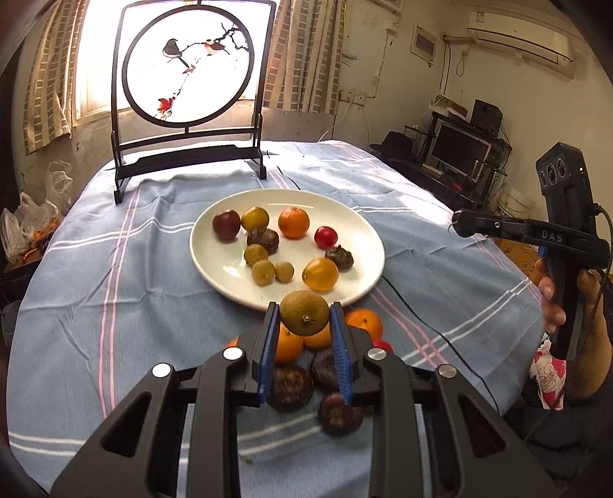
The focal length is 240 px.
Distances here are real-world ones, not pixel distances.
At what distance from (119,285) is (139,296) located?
0.042 metres

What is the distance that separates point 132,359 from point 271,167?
540mm

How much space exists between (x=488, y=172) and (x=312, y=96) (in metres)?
1.166

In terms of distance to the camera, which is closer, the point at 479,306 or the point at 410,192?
the point at 479,306

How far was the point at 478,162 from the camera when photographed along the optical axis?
3.360ft

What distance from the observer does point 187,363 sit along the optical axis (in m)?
0.180

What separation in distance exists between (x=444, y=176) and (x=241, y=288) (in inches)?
52.82

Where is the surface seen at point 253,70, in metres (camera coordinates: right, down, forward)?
(-0.120, -0.430, 0.430)

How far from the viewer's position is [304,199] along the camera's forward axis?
1.331ft

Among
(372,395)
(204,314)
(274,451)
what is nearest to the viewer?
(372,395)

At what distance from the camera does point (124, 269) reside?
0.246m

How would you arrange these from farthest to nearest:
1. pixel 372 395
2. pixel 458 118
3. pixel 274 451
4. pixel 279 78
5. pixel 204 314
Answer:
pixel 458 118 → pixel 279 78 → pixel 204 314 → pixel 274 451 → pixel 372 395

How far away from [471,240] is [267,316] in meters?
0.511

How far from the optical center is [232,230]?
307mm

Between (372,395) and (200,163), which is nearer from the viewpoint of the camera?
(372,395)

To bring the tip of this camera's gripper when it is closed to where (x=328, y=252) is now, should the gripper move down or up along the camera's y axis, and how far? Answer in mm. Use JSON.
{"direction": "up", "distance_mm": 34}

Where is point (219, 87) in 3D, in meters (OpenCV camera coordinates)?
(-0.192, -0.372, 0.414)

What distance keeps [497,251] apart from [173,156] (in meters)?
0.790

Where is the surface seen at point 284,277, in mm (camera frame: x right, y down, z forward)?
(-22, 30, 268)

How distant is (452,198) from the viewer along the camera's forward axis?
3.275 ft

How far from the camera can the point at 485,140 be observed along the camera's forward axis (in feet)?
3.385

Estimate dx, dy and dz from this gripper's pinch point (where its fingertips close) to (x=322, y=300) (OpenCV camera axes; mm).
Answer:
(10, -9, -9)

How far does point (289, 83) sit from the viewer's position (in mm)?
894

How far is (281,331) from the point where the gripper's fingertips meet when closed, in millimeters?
70

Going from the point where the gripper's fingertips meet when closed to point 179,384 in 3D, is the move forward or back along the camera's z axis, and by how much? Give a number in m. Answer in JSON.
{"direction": "back", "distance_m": 0.067}

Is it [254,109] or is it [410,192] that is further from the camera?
[410,192]

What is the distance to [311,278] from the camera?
25.3 centimetres
